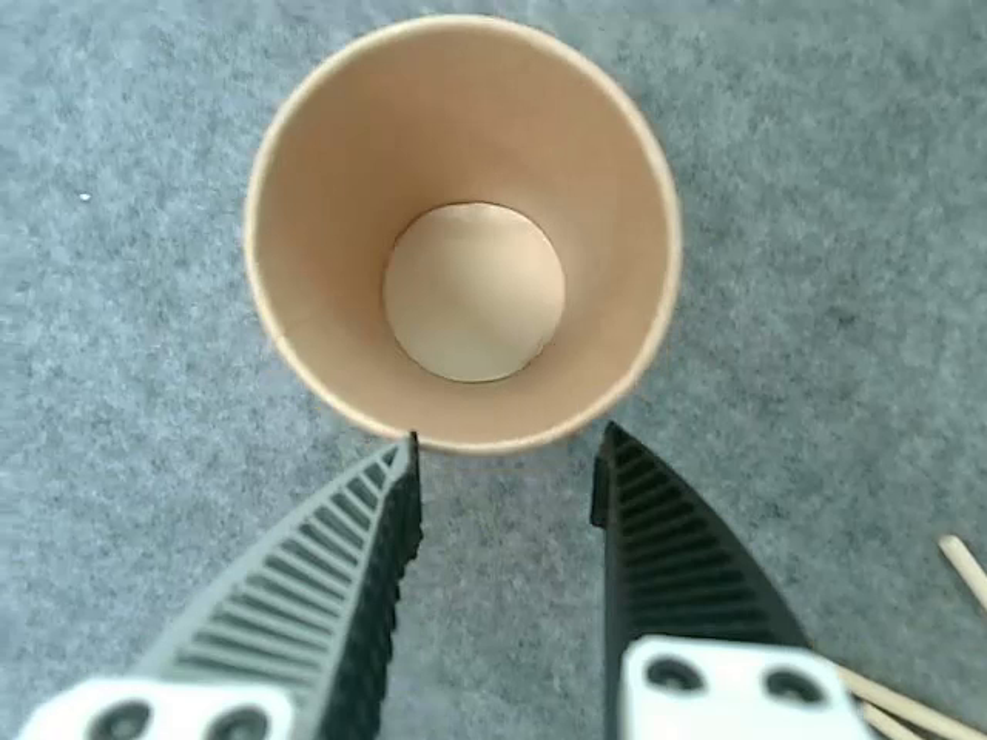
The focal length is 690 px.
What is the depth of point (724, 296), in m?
0.197
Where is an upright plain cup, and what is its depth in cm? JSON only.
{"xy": [464, 232], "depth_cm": 19.2}
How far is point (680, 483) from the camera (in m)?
0.116
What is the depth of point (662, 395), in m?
0.196
